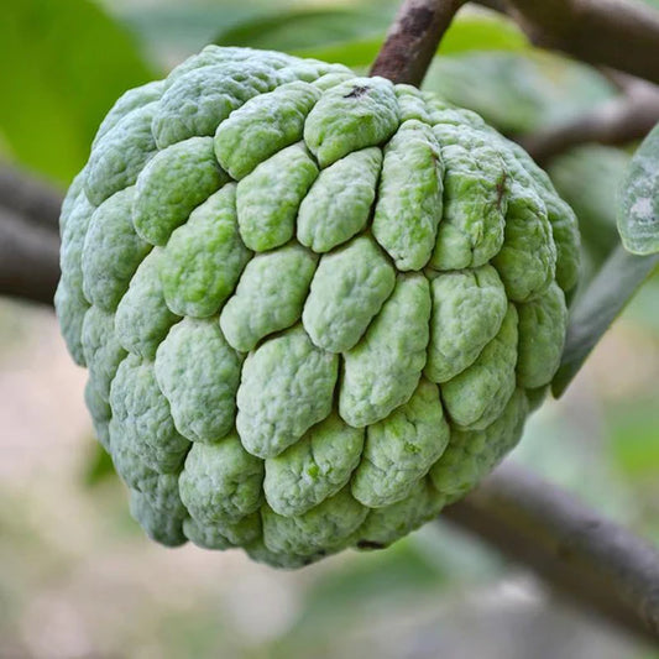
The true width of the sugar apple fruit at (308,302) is 7.8 cm.
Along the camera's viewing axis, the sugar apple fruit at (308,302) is 24.1 cm out.
